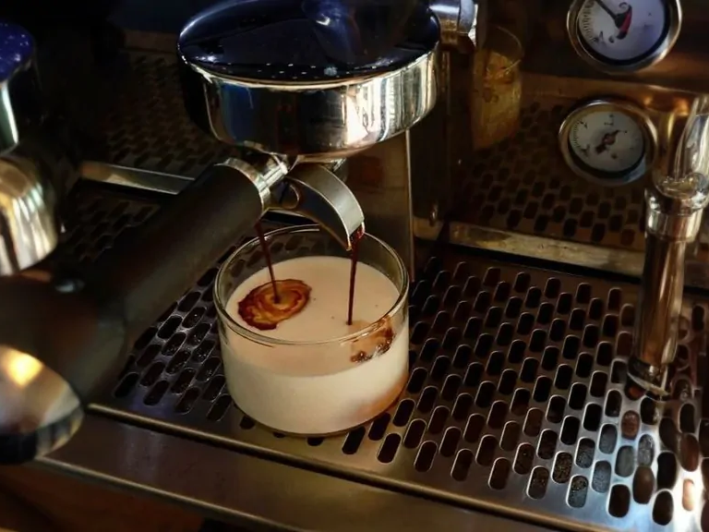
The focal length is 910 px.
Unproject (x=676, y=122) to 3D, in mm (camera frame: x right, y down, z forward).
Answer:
(138, -61, 389)

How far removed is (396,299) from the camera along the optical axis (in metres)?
0.48

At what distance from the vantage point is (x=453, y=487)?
427 mm

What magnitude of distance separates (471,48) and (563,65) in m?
0.04

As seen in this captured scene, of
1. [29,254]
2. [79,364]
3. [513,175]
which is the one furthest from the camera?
[513,175]

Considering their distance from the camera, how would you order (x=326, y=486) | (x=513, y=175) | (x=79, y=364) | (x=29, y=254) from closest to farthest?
(x=79, y=364) → (x=29, y=254) → (x=326, y=486) → (x=513, y=175)

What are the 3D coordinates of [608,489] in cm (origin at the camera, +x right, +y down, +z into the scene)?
(12, 10, 42)

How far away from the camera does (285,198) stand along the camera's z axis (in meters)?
0.36

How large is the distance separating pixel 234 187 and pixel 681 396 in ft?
0.92

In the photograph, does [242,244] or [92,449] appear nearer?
[92,449]

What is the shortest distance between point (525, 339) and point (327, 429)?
13 centimetres

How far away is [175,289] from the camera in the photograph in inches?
12.0

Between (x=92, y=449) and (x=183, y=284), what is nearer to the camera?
(x=183, y=284)

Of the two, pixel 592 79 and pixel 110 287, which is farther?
pixel 592 79

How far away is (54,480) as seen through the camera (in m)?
0.48

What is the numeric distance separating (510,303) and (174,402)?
204 mm

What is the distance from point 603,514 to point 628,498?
0.06ft

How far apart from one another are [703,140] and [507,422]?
0.55ft

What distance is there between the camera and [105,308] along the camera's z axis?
285 millimetres

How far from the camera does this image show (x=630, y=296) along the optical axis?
21.6 inches

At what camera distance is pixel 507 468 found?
0.44 m

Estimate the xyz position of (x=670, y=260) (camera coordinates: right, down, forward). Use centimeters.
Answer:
(15, 0, 44)

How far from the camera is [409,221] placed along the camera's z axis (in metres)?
0.52
